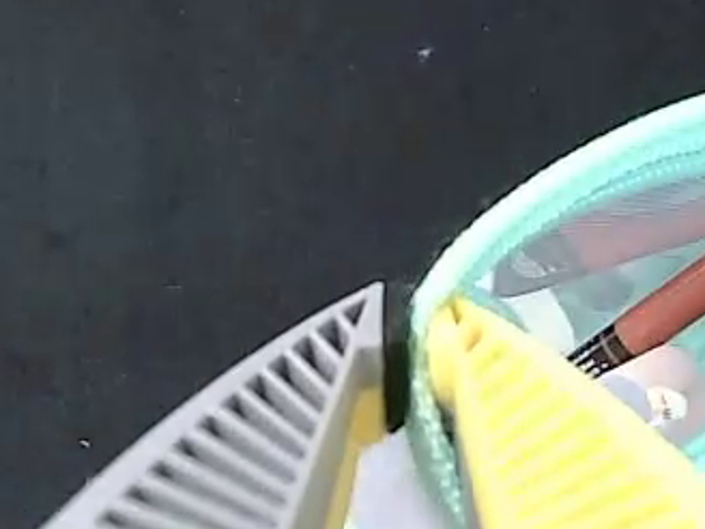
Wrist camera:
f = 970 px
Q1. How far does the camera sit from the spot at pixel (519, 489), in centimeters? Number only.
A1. 10.0

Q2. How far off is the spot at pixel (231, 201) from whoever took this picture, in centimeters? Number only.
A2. 39.9

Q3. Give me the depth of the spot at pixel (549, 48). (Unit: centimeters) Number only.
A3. 37.8

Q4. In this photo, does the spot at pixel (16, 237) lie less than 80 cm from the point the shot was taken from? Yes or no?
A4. Yes.

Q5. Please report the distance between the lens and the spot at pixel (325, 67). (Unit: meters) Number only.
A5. 0.403

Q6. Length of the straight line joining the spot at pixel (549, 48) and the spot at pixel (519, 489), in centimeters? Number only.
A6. 30.5

